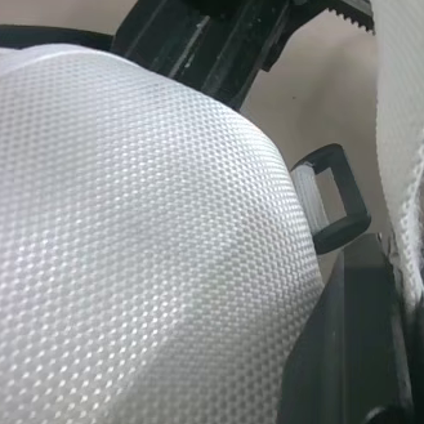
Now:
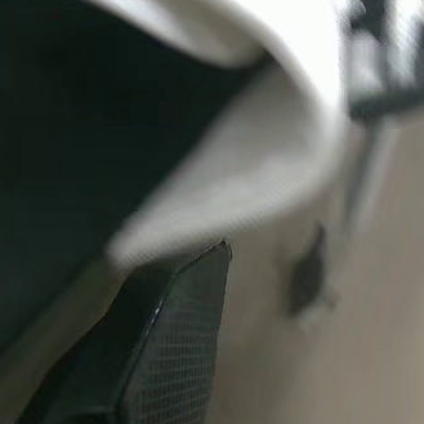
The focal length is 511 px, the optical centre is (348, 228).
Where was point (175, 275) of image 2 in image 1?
on the gripper
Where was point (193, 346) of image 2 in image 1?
on the gripper
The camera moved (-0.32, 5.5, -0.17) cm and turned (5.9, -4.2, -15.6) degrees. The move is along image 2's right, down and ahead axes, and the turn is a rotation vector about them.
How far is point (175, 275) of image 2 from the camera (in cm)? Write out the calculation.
Match in image 1: it moves with the camera, so can't triangulate
Depth ≈ 7.4 cm
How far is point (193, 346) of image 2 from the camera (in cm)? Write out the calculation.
Match in image 1: it moves with the camera, so can't triangulate
Depth ≈ 7.6 cm
